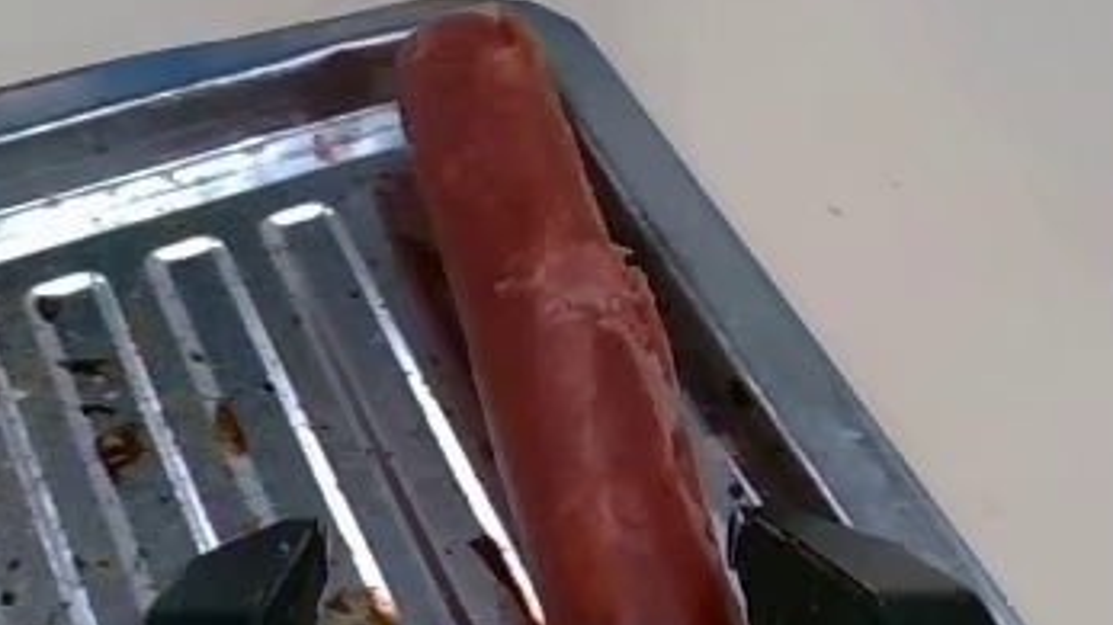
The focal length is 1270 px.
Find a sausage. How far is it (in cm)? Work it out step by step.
Pixel: (585, 453)
Opposite edges: (517, 516), (698, 461)
Size in pixels = sqrt((698 - 517)^2 + (516 - 461)^2) = 189 px
Actual size ≈ 1.7 cm
Distance = focal length * actual size / size in pixels = 1270 * 1.7 / 189 = 11.4 cm
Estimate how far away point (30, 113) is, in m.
0.14
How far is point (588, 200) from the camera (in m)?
0.13
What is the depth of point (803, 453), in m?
0.13
